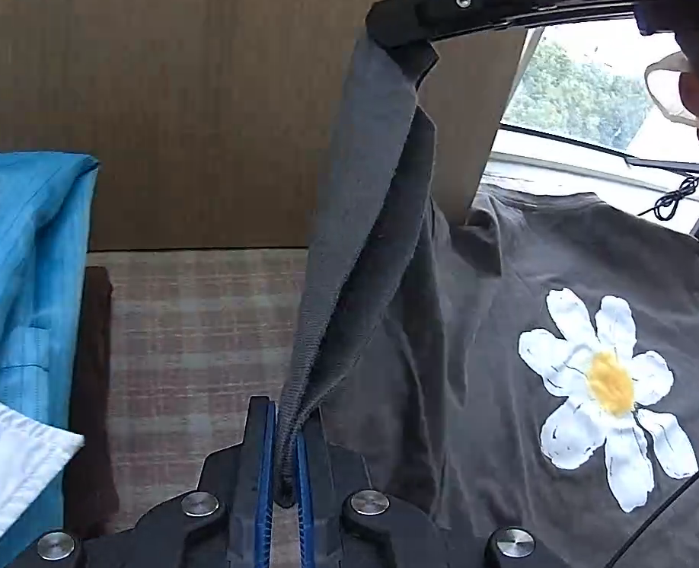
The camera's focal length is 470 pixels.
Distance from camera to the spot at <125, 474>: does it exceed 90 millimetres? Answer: Yes
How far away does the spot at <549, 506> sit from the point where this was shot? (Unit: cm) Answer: 25.0 centimetres
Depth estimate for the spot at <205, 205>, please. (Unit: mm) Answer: 285 millimetres
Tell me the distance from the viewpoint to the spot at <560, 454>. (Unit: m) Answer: 0.277 metres
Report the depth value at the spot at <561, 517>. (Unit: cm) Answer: 24.7 centimetres
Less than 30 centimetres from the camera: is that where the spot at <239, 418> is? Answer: Yes
